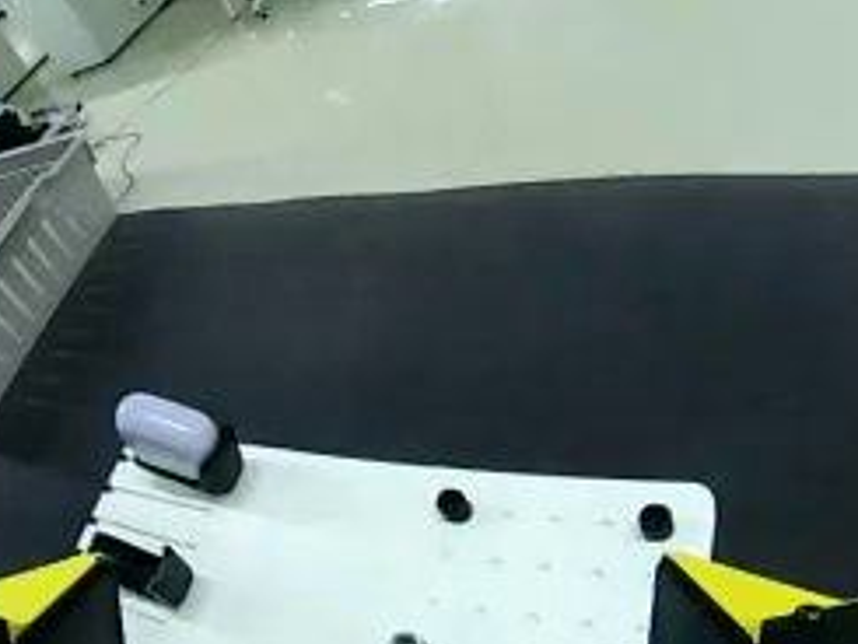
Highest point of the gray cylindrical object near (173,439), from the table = 5cm.
